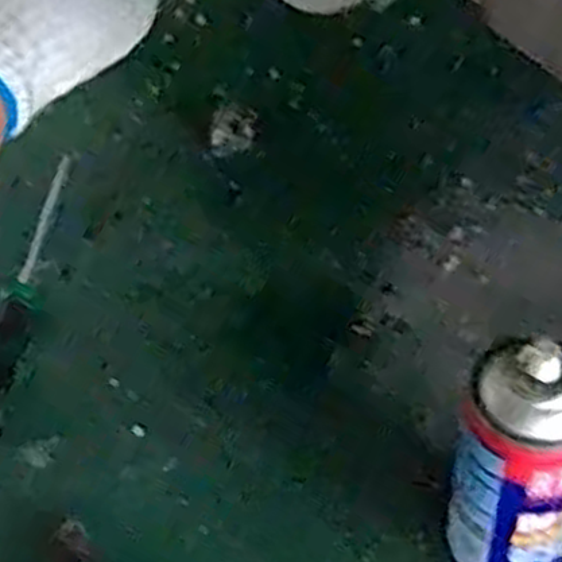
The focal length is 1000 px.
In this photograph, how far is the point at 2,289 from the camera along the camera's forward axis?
2.245 ft

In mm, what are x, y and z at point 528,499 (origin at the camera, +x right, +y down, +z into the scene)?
(114, 101, 463)

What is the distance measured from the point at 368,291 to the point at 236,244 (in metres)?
0.104

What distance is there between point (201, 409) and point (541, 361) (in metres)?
0.267

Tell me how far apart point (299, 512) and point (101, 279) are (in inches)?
8.80

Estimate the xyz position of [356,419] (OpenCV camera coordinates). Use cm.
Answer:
(4.8, 8.9, 63.6)

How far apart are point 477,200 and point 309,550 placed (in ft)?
0.955

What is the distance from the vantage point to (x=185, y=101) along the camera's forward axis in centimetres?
80.3

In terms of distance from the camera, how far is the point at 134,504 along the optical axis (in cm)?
59.5

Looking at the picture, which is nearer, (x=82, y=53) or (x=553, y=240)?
(x=82, y=53)

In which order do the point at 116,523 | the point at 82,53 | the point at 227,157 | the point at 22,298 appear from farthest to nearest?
1. the point at 227,157
2. the point at 22,298
3. the point at 116,523
4. the point at 82,53

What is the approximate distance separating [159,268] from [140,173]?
0.297ft

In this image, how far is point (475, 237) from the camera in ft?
2.342

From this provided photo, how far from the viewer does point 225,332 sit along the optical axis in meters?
0.681

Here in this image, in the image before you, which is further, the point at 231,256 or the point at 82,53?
the point at 231,256

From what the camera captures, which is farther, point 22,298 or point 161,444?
point 22,298

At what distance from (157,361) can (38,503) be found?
0.125 meters

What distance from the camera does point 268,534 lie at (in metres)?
0.587

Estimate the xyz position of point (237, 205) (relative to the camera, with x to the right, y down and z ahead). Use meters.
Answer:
(-0.032, -0.056, 0.746)

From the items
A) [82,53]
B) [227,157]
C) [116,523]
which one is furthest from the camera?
[227,157]

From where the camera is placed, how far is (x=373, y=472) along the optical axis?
611 mm

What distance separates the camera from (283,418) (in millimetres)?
637

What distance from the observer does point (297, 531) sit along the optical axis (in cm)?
58.9
